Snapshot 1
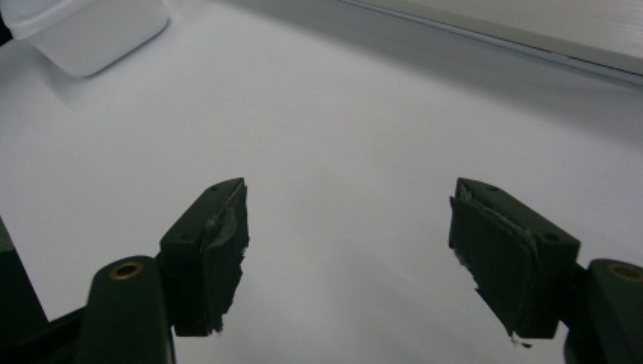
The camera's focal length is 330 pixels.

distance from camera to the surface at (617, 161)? 16.3 cm
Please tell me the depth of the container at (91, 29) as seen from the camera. 29.0 cm
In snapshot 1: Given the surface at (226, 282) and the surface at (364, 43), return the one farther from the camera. The surface at (364, 43)
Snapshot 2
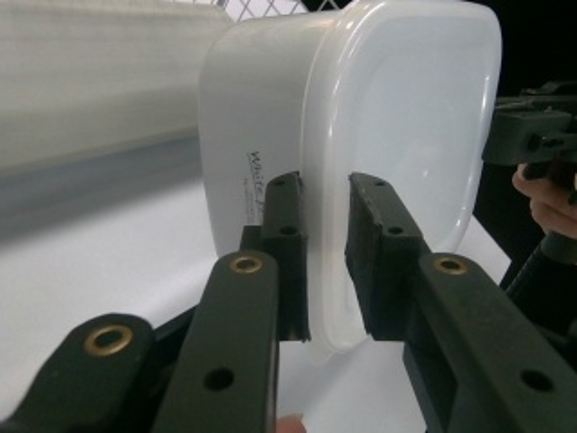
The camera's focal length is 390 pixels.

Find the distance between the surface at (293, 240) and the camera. 7.9 cm
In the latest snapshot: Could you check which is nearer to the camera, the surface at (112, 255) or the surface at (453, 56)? The surface at (453, 56)
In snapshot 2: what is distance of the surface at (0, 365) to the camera 19.3 cm
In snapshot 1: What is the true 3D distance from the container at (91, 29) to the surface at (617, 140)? 39.3 cm
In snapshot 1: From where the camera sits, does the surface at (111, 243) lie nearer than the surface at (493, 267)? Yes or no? No
